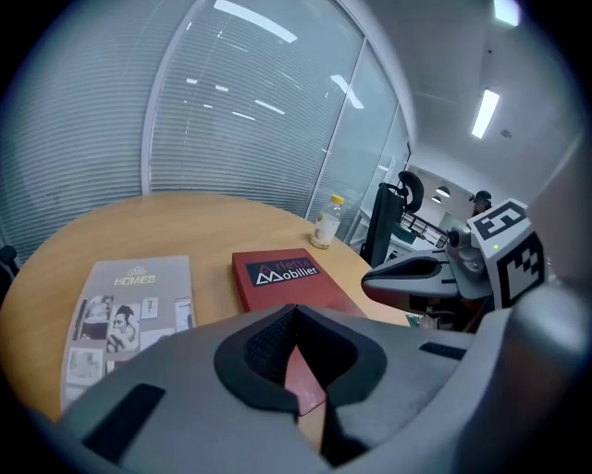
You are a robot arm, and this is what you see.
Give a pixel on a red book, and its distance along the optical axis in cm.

x=277, y=277, 22.9cm

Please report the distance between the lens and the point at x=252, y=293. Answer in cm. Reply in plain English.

The point at x=252, y=293 is at a depth of 18.7cm.

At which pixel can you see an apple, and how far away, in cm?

This photo doesn't show any apple.

